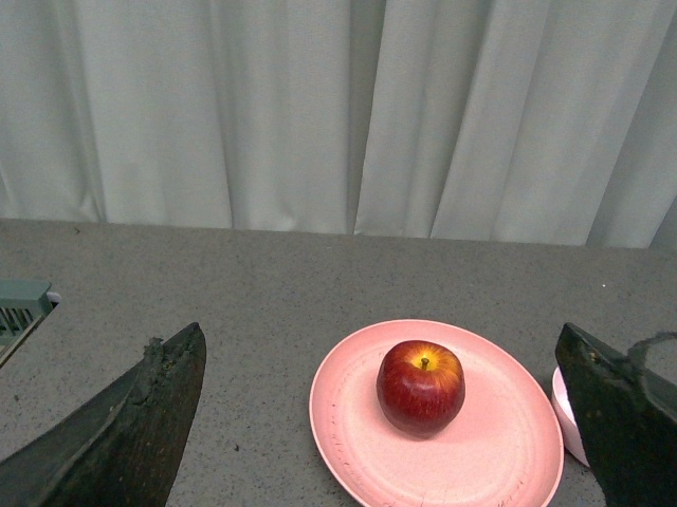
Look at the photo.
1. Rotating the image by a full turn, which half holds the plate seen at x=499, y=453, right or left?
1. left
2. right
2
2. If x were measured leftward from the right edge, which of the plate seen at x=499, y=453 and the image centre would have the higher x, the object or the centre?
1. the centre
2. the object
1
